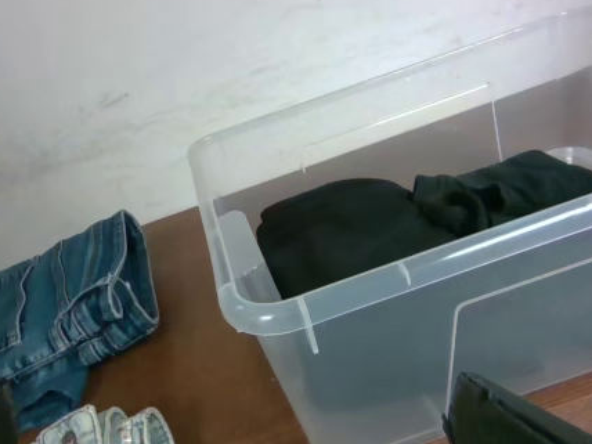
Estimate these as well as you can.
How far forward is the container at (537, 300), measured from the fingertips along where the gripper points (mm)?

104 mm.

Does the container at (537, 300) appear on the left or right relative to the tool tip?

Right.

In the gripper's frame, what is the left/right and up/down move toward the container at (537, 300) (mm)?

Right by 141 mm, then down by 45 mm.

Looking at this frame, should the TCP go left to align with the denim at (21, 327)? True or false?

True.

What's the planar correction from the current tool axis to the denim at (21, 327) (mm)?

Left by 196 mm, then down by 178 mm.

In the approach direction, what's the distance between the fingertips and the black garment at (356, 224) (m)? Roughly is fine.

0.27 m.

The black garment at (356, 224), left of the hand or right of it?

Right.

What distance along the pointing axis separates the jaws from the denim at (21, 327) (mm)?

260 mm.

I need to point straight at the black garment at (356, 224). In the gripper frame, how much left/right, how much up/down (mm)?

Right by 99 mm, then down by 80 mm.

